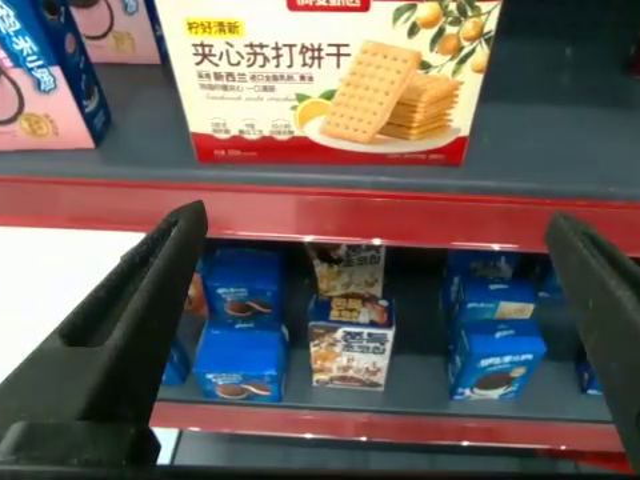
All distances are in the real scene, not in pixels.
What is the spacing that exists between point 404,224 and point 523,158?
0.12 meters

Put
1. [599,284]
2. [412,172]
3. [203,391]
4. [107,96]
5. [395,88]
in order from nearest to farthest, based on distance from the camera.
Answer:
[599,284] < [395,88] < [412,172] < [107,96] < [203,391]

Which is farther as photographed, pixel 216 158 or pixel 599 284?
pixel 216 158

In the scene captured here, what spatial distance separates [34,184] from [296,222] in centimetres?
20.5

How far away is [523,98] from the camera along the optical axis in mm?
412

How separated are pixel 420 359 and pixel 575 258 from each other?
62.5 cm

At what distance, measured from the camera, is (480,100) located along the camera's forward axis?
1.335 ft

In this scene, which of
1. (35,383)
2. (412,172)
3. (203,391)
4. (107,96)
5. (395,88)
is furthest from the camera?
(203,391)

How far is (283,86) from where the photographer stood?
287mm

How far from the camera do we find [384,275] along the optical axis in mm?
792

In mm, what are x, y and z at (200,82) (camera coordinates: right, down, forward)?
(-78, -104, 291)

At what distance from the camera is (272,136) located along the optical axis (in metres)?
0.32

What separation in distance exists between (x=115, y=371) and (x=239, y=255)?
1.989 feet

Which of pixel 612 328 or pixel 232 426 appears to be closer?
pixel 612 328

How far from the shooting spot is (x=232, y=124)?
1.030 feet

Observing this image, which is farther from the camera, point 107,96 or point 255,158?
point 107,96

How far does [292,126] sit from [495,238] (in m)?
0.17

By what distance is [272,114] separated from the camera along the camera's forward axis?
304 mm

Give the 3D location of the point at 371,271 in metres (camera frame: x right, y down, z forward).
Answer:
(0.082, 0.050, 0.684)

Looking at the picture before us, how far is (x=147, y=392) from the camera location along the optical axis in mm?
91

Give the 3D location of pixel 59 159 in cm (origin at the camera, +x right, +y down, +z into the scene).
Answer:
(-20.8, -6.5, 35.7)

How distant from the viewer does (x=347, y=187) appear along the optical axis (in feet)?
1.07

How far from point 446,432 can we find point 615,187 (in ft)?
1.55
